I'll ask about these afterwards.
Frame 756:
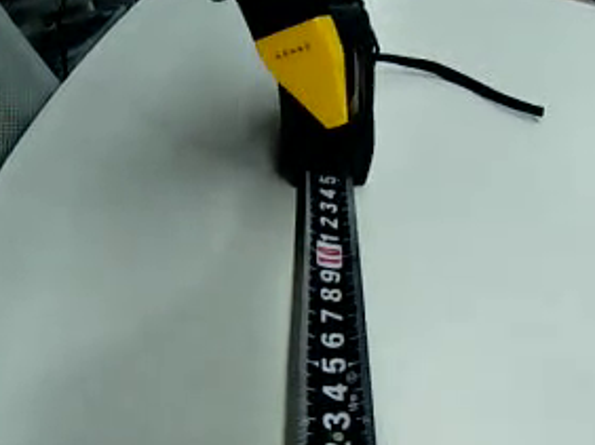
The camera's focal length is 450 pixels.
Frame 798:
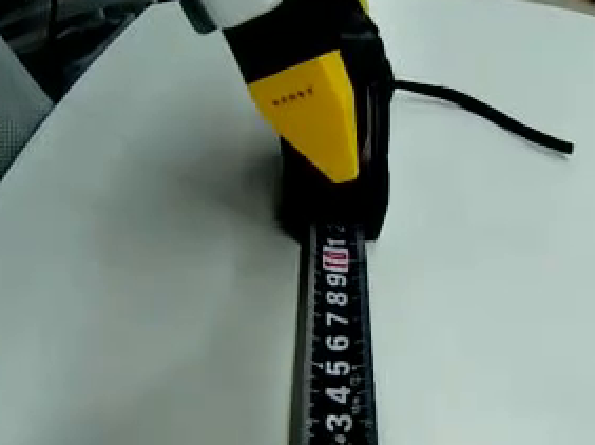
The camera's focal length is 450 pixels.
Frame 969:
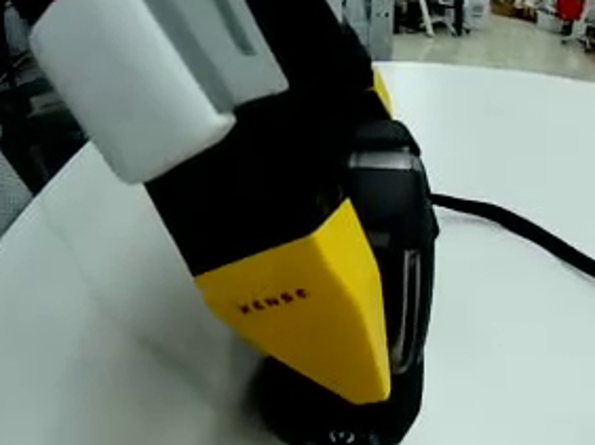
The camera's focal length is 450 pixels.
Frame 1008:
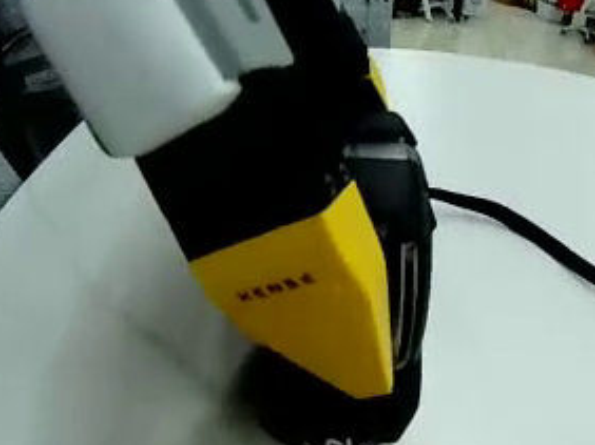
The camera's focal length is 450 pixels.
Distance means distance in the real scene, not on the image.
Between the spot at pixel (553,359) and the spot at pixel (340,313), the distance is 13 cm.
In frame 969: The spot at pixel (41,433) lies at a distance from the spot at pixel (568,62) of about 448 cm.
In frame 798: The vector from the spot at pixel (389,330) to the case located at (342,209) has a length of 5 cm.
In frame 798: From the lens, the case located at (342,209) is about 19 cm away.
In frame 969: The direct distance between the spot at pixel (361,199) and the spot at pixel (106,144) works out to 7 cm.
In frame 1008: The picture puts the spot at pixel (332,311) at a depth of 7 cm.
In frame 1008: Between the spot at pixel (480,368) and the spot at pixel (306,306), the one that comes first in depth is the spot at pixel (306,306).
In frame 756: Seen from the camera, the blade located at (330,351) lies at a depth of 14 cm.
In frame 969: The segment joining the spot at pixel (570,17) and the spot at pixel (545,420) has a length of 555 cm.
